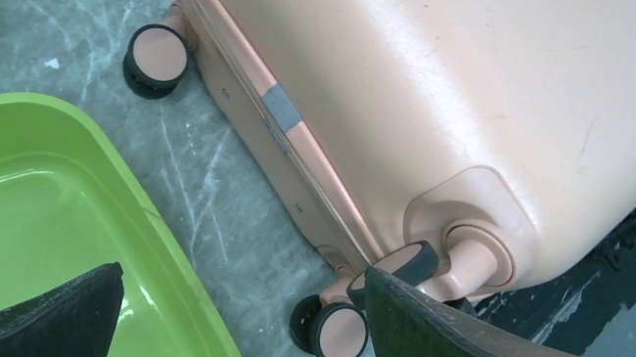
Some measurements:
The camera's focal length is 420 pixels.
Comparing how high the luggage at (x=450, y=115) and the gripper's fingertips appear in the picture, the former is higher.
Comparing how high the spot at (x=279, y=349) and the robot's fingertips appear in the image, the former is lower.
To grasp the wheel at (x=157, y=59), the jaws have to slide left.
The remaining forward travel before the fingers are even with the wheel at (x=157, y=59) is 26.3 cm.
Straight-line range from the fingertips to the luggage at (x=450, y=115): 15.4 cm.
